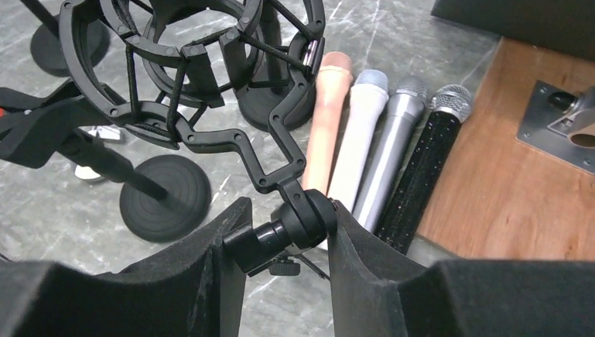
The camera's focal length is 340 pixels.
* **the metal bracket @ (586, 121) depth from viewpoint:** 35.4cm
* **Euclidean distance the peach microphone @ (329, 125) to the silver microphone @ (394, 140):** 8.1cm
* **the black microphone @ (431, 152) depth value:** 39.4cm
* **the silver microphone @ (394, 140) depth estimate:** 40.4cm
